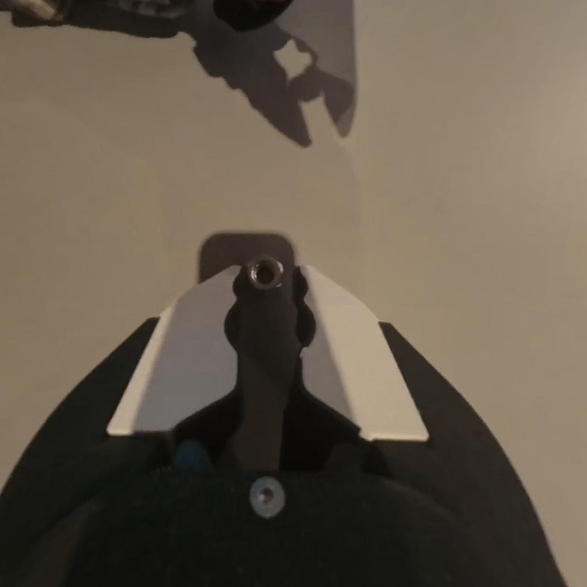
From where this photo was taken, how far away is the point at (150,117) in centimetres?
About 15.6 cm
Camera distance of the point at (269,214) in centimetres?
About 15.2 cm
From where this photo was taken, how far away is the point at (488,246) in centimetres?
About 15.8 cm
Quick one: depth of the nut at (263,275) in centimetres?
About 14.4 cm
How far away from the viewer does the point at (24,14) sit in centimetres?
About 15.9 cm
Give the depth of the point at (56,65) relative to the camera. (Unit: centimetres)
About 15.7 cm
Find the real distance, not the image one, between the point at (518,95) and the nut at (263,275). (Unit: centimetres)
About 17.4 cm
